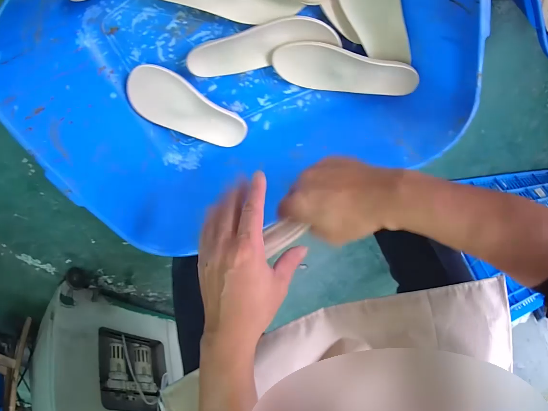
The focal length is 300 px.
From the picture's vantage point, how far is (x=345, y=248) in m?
0.903

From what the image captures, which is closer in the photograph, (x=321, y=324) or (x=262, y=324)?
(x=262, y=324)

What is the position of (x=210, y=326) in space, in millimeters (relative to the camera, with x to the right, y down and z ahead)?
(-64, 112, 262)

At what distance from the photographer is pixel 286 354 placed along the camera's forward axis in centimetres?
35.3

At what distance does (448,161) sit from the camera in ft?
2.310

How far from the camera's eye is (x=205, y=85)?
46.2 cm

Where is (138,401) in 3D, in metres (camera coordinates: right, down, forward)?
(-0.445, 0.552, 0.678)

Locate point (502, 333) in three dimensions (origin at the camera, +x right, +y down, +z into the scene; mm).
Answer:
(291, 162, 270)

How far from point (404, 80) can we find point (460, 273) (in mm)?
311

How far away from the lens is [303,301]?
3.529 feet

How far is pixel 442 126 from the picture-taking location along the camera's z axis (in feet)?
1.353

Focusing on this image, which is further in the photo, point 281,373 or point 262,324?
point 281,373

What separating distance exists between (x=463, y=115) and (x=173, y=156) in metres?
0.506

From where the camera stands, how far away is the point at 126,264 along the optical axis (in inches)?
30.71

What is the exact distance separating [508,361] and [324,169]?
1.155ft

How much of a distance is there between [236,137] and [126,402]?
2.579 ft

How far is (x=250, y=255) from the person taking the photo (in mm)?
262

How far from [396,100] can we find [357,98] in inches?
2.69

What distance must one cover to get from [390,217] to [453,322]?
0.181 meters

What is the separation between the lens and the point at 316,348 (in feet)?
1.189
